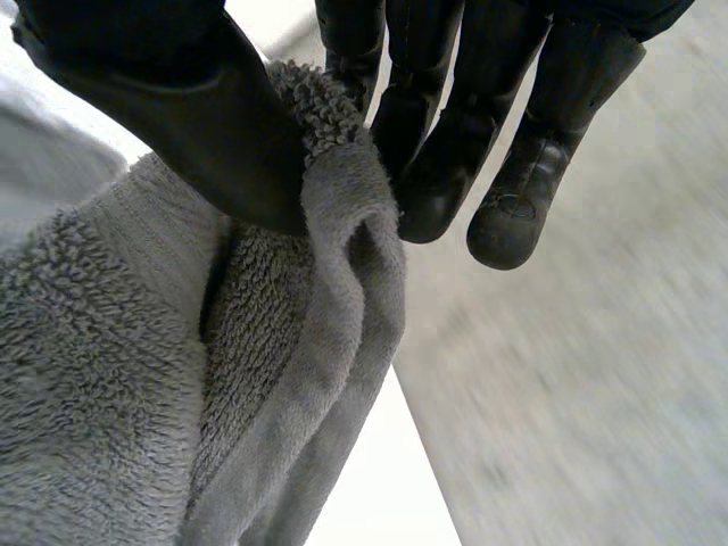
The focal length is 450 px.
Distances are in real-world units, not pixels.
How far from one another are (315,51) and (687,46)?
0.552 meters

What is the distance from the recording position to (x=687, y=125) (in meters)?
0.492

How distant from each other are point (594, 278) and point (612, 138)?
6.68 inches

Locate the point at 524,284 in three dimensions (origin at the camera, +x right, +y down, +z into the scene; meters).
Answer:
(0.201, 0.019, 0.545)

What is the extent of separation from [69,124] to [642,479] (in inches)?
23.70

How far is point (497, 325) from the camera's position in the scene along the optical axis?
21.72 inches

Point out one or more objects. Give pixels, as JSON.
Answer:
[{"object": "towel", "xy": [138, 377]}]

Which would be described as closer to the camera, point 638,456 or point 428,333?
point 638,456

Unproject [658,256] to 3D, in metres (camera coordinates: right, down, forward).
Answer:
(0.324, -0.014, 0.482)

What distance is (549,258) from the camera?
537mm

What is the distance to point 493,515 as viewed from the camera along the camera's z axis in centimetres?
51.1

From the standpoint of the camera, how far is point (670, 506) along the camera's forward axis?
437 millimetres

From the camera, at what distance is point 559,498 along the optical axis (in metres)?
0.483

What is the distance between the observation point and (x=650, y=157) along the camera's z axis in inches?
19.85

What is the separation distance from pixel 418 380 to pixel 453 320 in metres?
0.091

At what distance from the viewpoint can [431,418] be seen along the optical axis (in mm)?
567
